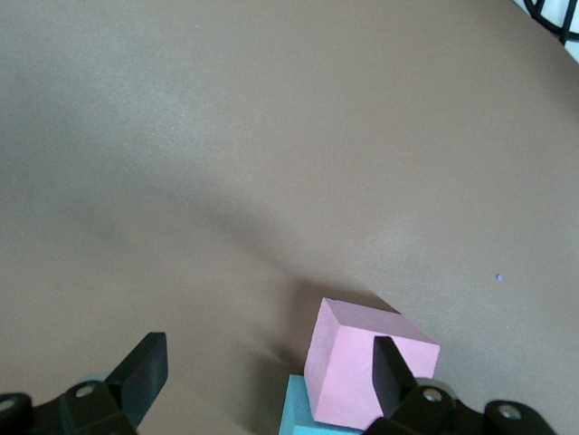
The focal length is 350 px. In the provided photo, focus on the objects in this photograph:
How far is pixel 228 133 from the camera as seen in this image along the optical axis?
9.93 inches

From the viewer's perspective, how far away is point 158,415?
25.9 centimetres

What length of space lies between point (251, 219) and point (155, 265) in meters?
0.08

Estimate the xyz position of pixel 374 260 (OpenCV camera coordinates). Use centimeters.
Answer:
(6.2, 2.9, 26.3)

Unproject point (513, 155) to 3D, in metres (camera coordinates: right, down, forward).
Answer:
(0.168, -0.050, 0.264)

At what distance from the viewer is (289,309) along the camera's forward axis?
26.1 cm

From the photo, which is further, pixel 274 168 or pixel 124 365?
pixel 274 168

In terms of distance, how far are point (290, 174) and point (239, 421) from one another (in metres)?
0.19

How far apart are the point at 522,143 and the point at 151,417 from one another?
0.35m

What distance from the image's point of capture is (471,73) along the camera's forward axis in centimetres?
26.0

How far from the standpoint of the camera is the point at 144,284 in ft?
0.83

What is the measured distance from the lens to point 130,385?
117 mm

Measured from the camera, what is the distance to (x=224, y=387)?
10.28 inches

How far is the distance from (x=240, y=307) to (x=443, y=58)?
238 mm

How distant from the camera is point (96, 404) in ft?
0.32

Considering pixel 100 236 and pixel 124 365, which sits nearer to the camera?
pixel 124 365

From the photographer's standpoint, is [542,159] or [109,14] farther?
[542,159]

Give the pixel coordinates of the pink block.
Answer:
[366, 372]
